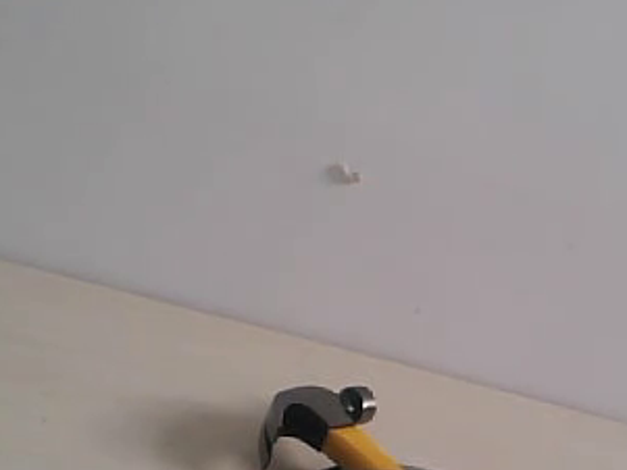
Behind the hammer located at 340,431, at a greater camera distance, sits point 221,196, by 13 cm.
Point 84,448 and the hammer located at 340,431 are 13 cm apart.
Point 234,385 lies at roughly 63 cm from the camera.
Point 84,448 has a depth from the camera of 52 cm.
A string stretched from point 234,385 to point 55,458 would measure 15 cm.
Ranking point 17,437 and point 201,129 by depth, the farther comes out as point 201,129.
